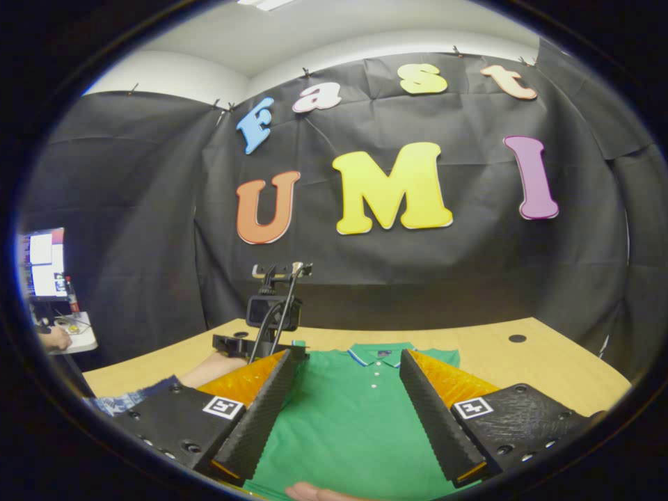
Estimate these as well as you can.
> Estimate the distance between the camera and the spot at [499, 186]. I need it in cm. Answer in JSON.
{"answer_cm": 49.3}
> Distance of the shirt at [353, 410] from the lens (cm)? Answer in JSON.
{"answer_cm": 29.2}
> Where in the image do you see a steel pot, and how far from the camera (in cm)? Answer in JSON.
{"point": null, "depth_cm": null}
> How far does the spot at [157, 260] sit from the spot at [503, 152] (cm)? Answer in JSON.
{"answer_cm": 135.7}
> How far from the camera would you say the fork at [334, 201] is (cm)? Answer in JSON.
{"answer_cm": null}
